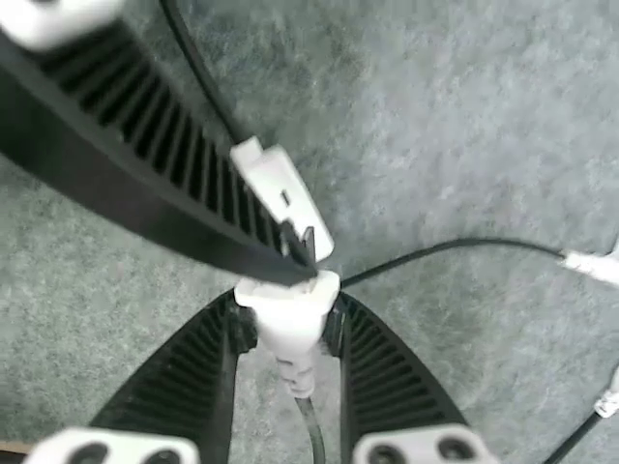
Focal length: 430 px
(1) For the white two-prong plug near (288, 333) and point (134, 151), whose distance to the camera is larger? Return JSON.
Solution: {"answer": "white two-prong plug near (288, 333)"}
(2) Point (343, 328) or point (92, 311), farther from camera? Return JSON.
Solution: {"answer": "point (92, 311)"}
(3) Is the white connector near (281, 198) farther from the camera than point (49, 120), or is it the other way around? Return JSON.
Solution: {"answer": "white connector near (281, 198)"}
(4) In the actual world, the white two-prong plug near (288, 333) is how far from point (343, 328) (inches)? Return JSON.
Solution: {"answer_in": 0.6}
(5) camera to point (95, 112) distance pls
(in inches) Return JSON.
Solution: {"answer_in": 2.6}
